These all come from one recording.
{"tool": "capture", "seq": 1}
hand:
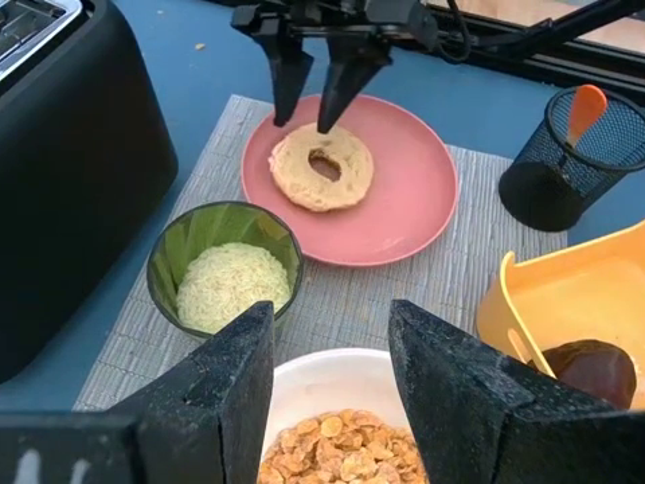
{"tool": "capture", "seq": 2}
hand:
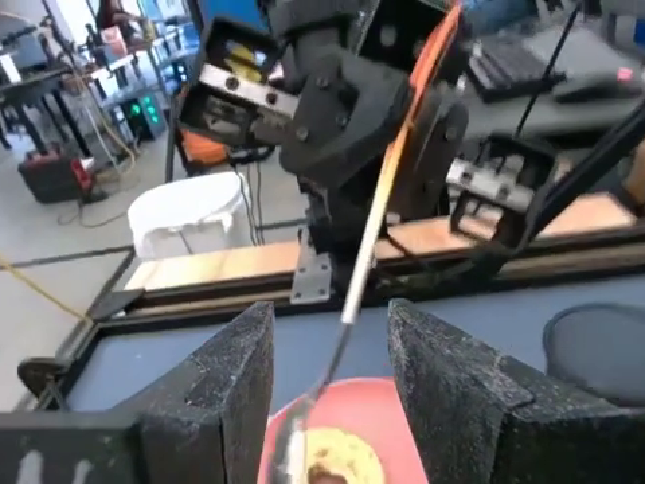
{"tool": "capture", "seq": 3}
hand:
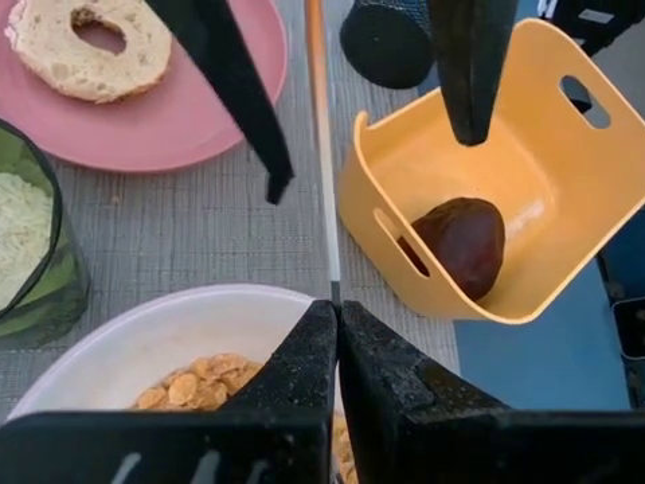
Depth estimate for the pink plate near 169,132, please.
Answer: 28.4 centimeters
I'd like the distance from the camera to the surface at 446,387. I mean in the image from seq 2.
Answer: 7.7 centimeters
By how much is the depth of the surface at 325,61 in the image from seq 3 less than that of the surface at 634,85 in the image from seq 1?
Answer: 18.4 centimeters
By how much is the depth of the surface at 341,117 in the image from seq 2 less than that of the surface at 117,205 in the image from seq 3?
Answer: 7.7 centimeters
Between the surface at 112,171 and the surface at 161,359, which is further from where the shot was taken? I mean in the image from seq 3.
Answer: the surface at 112,171
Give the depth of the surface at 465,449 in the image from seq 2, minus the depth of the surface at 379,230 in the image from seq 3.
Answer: -18.1 centimeters
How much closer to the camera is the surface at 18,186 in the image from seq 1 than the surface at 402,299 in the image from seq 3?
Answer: 6.0 centimeters
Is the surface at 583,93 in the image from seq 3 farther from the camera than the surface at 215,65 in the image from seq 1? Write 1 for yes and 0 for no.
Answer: 0
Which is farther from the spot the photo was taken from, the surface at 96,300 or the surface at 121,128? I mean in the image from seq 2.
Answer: the surface at 121,128
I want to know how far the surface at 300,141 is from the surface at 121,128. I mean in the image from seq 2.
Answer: 443.2 centimeters
